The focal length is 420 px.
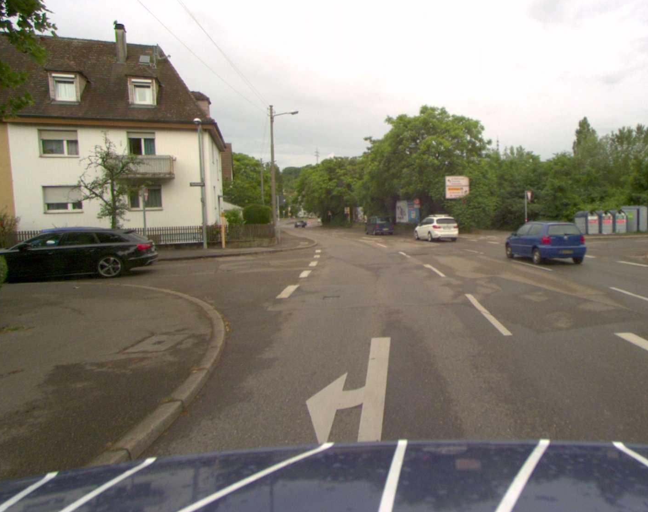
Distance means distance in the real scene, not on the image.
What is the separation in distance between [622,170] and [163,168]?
37.7m

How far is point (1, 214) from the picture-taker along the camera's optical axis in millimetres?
24185

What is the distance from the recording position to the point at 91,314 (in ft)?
27.6

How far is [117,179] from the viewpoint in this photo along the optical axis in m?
21.4

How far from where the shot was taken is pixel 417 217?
42636 mm

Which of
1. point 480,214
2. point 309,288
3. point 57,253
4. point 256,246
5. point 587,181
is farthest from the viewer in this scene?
point 587,181

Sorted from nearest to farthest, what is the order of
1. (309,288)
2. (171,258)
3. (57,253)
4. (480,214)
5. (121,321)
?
(121,321)
(309,288)
(57,253)
(171,258)
(480,214)

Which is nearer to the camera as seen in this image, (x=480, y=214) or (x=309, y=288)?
(x=309, y=288)

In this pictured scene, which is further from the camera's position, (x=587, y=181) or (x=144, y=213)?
(x=587, y=181)

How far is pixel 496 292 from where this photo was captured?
8.82 m

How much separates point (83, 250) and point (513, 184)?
38.7 m

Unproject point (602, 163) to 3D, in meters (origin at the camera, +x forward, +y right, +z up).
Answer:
(37.49, 28.30, 9.23)

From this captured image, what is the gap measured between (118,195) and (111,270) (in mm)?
9213

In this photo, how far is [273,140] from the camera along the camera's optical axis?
1258 inches

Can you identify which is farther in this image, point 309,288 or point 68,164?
point 68,164

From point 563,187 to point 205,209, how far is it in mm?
28277

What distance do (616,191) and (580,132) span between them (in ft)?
65.1

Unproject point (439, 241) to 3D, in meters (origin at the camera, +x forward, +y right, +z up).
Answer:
(24.82, 7.23, 0.89)

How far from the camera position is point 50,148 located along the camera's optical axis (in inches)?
963

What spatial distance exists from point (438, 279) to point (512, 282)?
2051 millimetres

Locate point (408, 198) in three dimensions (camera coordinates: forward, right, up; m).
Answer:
(44.86, 9.68, 6.31)

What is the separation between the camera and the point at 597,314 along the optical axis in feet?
21.5

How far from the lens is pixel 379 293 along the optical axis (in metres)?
9.48
